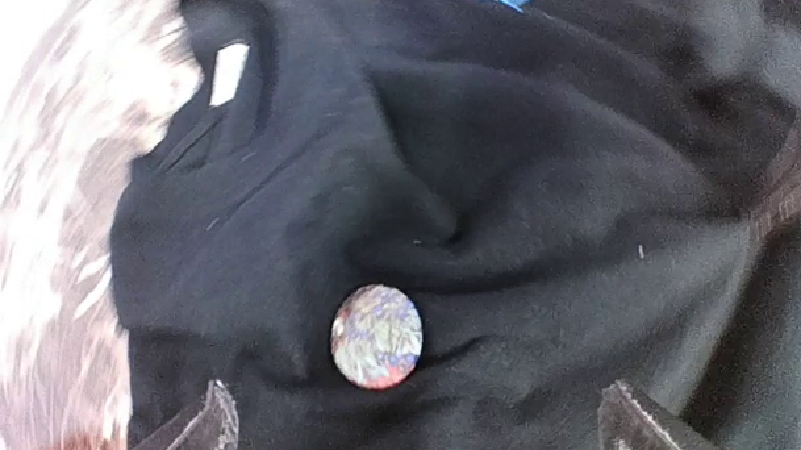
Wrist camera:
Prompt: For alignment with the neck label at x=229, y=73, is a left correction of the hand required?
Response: Yes.

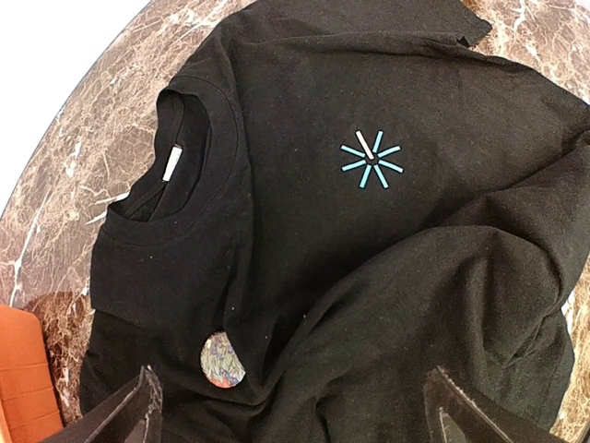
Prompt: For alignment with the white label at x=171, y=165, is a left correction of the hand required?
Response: Yes.

